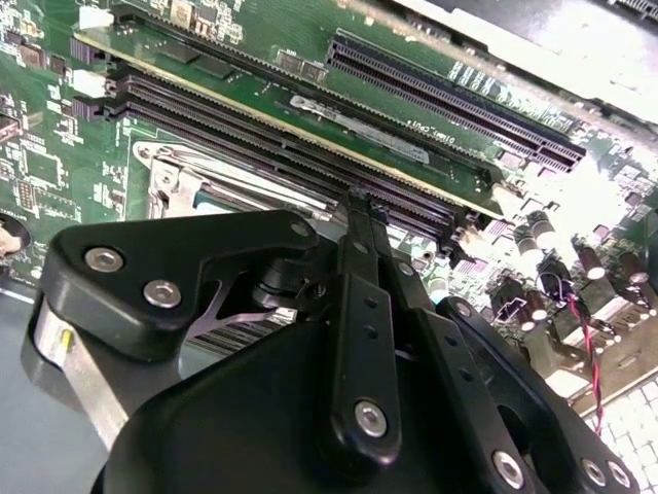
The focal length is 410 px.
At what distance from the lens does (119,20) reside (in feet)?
0.41

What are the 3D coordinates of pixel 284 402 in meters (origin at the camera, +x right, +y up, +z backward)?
(-0.007, -0.026, -0.067)

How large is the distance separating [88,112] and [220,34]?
0.172 ft

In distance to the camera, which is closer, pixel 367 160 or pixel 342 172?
pixel 367 160

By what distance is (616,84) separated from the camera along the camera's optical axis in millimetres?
64

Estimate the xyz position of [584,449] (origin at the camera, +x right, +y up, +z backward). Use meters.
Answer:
(0.051, -0.041, -0.081)

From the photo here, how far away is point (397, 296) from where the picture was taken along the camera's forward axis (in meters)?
0.11

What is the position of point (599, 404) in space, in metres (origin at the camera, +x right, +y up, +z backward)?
(0.101, -0.059, -0.149)

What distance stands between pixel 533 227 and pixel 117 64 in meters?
0.16

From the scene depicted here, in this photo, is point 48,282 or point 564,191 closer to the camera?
point 48,282

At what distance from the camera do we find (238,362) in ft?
0.23

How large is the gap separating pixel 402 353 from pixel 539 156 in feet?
0.28

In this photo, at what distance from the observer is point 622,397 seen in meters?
0.16

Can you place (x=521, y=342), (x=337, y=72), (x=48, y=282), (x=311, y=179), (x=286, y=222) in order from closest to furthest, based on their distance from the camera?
(x=48, y=282) < (x=286, y=222) < (x=337, y=72) < (x=311, y=179) < (x=521, y=342)

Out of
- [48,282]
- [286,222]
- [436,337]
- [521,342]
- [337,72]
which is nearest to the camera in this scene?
[48,282]

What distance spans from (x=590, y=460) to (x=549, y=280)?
0.10 meters

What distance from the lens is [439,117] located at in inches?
5.52

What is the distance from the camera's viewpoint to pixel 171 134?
0.526 ft

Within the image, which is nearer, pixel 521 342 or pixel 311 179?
pixel 311 179

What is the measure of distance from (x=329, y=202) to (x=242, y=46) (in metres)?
0.07

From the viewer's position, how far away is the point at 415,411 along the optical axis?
0.08 m

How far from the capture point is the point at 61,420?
0.19 meters

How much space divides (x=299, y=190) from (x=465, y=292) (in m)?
0.09
